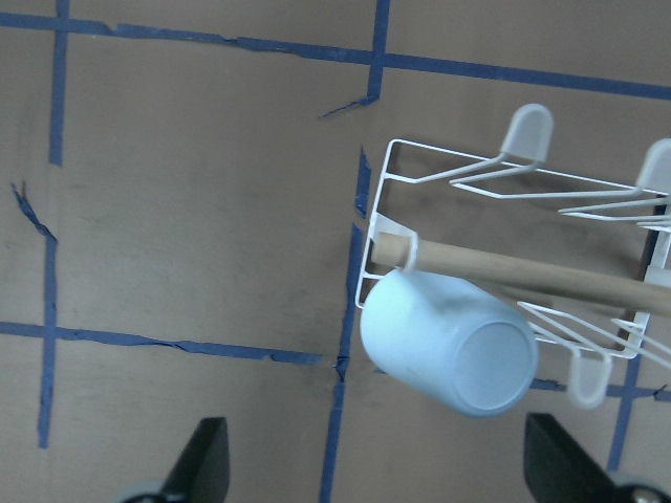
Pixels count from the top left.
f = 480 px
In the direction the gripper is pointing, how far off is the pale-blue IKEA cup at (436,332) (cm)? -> 8.0 centimeters
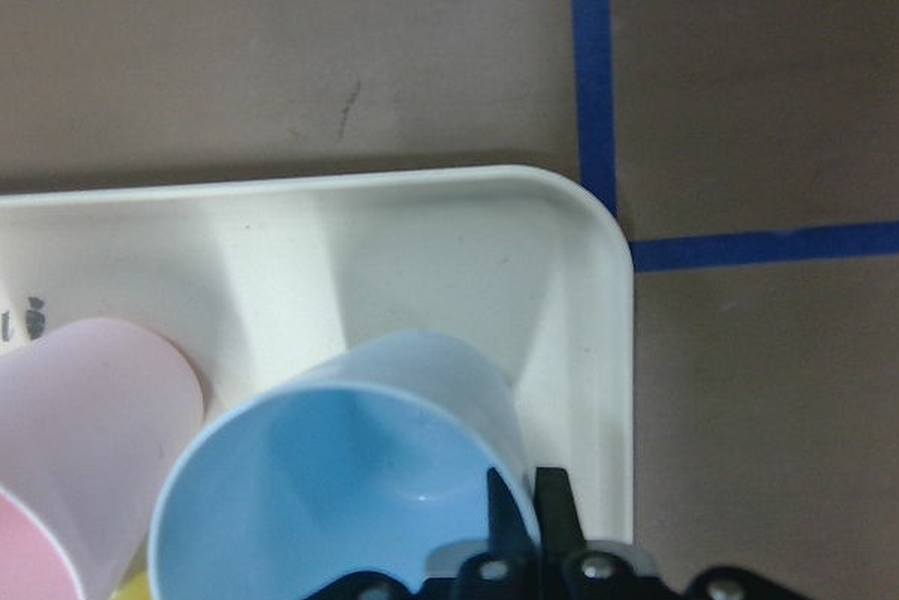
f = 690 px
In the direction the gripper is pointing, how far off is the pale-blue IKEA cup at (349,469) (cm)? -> 3.6 centimeters
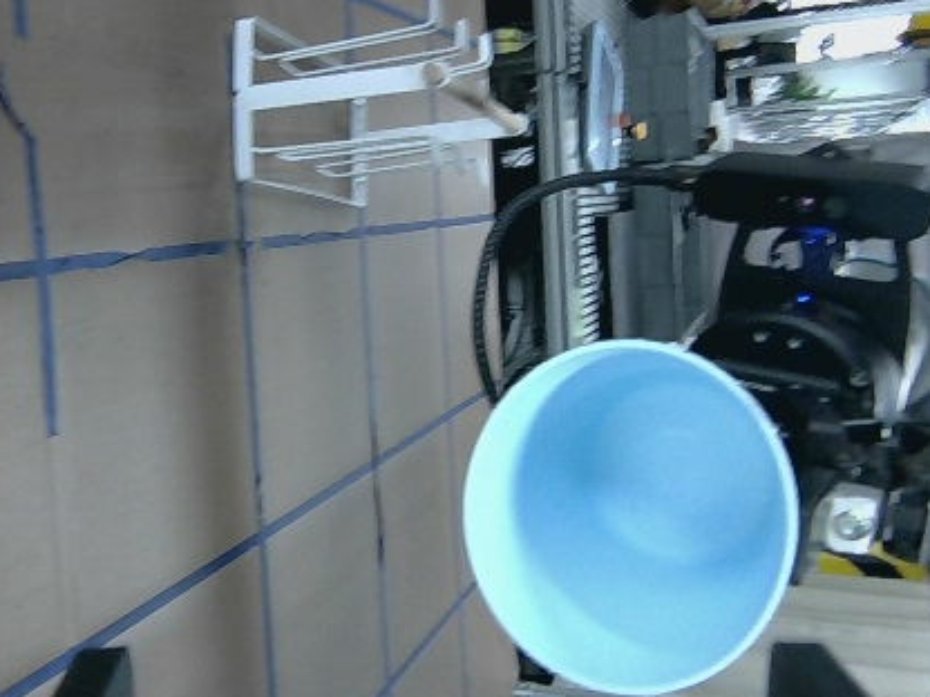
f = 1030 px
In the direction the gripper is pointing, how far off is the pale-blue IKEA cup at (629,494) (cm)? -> 14.4 centimeters
